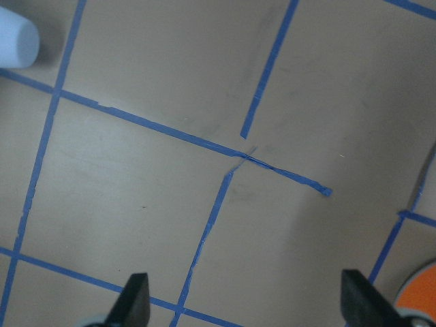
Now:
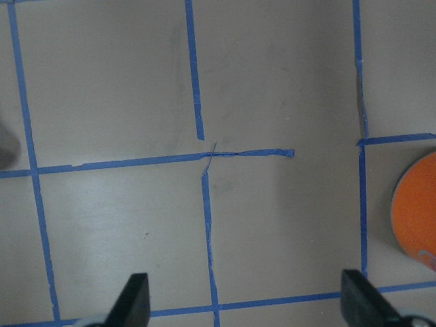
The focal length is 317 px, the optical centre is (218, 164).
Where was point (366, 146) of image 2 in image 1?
[406, 219]
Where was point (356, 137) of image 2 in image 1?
[401, 205]
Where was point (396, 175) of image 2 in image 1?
[421, 261]
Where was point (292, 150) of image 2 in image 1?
[330, 190]
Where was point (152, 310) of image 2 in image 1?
[114, 283]
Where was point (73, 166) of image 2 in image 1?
[99, 104]
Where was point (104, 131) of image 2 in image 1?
[147, 83]
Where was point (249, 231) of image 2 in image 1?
[248, 250]
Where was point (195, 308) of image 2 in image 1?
[159, 300]
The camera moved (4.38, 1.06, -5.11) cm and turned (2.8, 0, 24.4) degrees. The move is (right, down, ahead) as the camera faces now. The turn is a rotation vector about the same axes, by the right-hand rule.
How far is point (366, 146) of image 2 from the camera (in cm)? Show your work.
Match in image 1: (406, 219)
Lens distortion: small
Corrected for the turn = (406, 219) rotated by (-2.8, 0, -24.4) degrees = (416, 151)
Shift in x = 416 - 366 = 50 px
Pixels from centre = 416 - 218 = 198 px
Depth = (focal length * move right - pixels from centre * move ahead) / shift = (317 * 4.38 - 198 * (-5.11)) / 50 = (1388.46 - (-1011.78)) / 50 = 2400.24 / 50 = 48.0 cm
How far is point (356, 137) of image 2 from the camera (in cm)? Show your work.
Match in image 1: (401, 205)
Lens distortion: small
Corrected for the turn = (401, 205) rotated by (-2.8, 0, -24.4) degrees = (405, 141)
Shift in x = 405 - 356 = 49 px
Pixels from centre = 405 - 218 = 187 px
Depth = (focal length * move right - pixels from centre * move ahead) / shift = (317 * 4.38 - 187 * (-5.11)) / 49 = (1388.46 - (-955.57)) / 49 = 2344.03 / 49 = 47.8 cm
